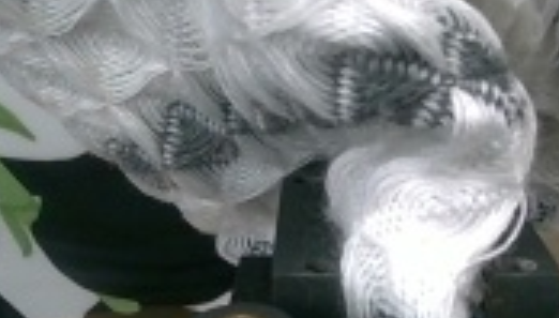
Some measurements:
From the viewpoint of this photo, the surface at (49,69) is 91 mm away.
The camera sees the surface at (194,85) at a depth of 89 mm.
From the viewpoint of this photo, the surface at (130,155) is 95 mm away.
